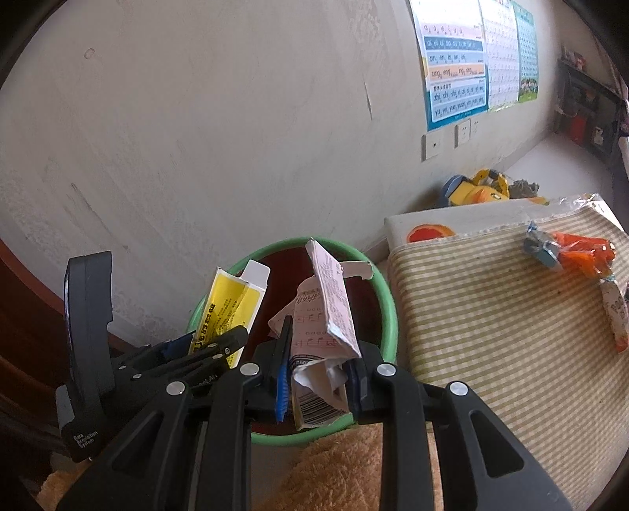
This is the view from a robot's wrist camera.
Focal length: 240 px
When pixel (166, 169) and pixel (468, 158) are compared by distance to the camera, the closer is pixel (166, 169).
Pixel (314, 228) lies at roughly 60.4cm from the camera.
Between pixel (259, 223) and pixel (327, 270), the one lying at greater depth is pixel (259, 223).
Pixel (458, 226) and pixel (468, 158) are 67.7cm apart.
The distance between the lens and pixel (361, 181) is 57.4cm.
